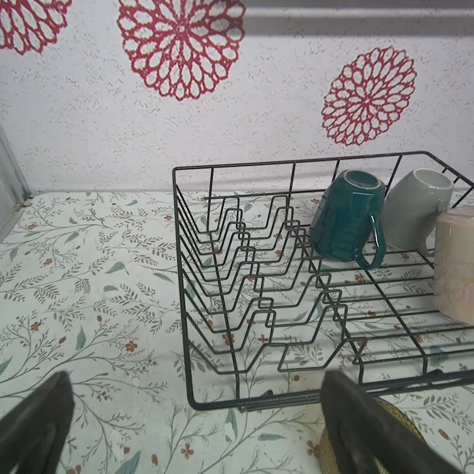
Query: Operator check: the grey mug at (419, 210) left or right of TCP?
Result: right
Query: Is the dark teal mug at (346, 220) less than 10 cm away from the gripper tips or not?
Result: No.
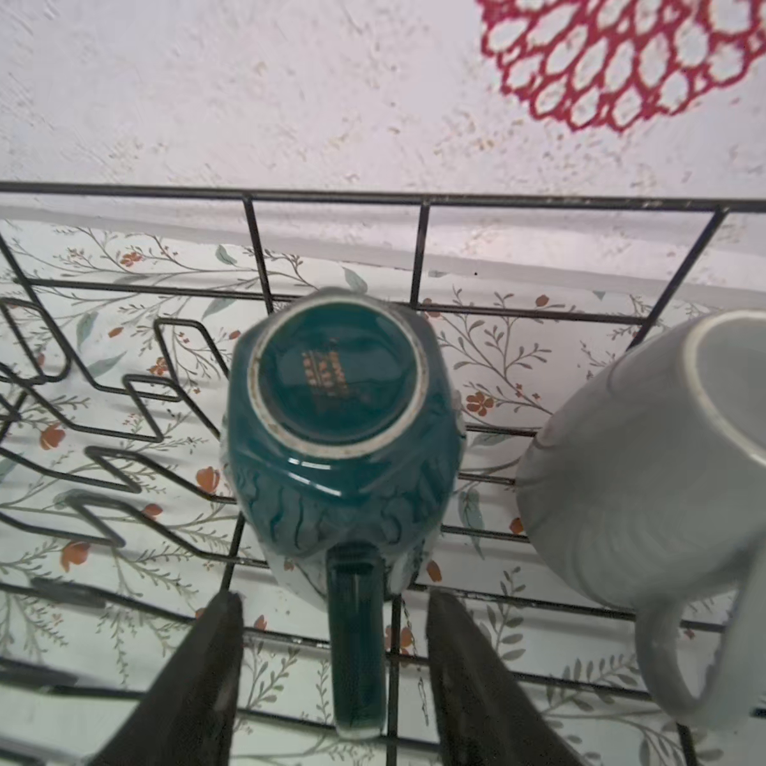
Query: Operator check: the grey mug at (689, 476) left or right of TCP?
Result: right
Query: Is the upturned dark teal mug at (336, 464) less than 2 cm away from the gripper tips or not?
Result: No.
